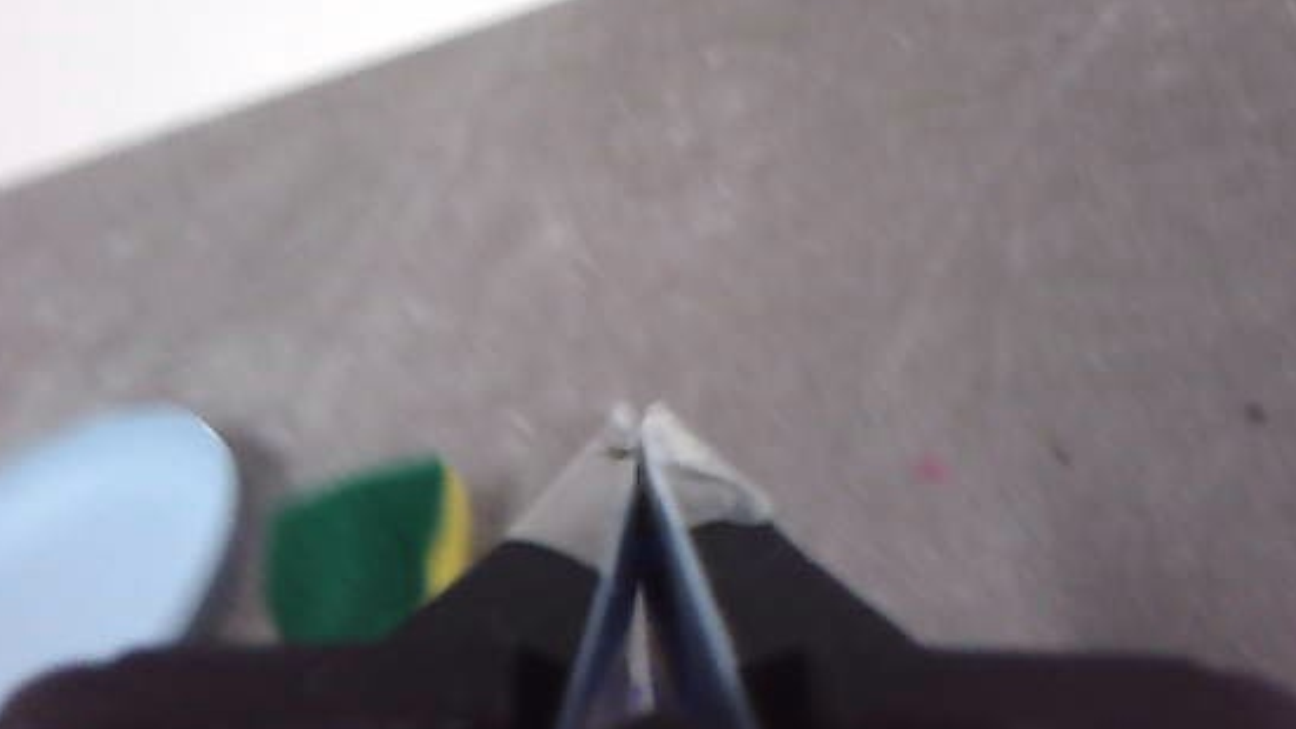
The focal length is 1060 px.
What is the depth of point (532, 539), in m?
0.096
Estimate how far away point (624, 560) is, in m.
0.107
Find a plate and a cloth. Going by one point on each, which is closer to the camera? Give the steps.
Plate: at (50, 582), depth ≈ 43.1 cm
Cloth: at (363, 546), depth ≈ 33.5 cm
Comparison: 33.5 < 43.1
Closer to the camera: cloth
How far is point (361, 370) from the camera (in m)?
0.487
